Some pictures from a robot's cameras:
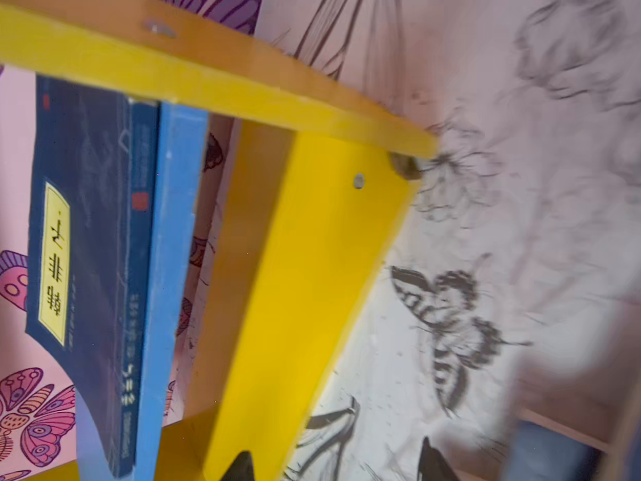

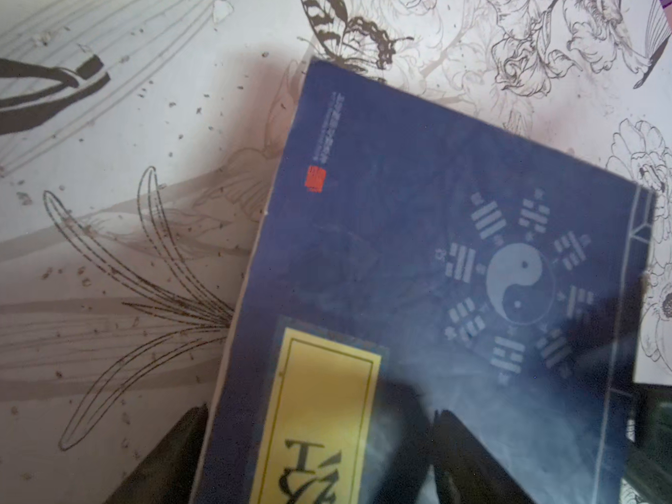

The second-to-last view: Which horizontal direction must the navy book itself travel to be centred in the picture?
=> Right
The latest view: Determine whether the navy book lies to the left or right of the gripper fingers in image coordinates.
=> Right
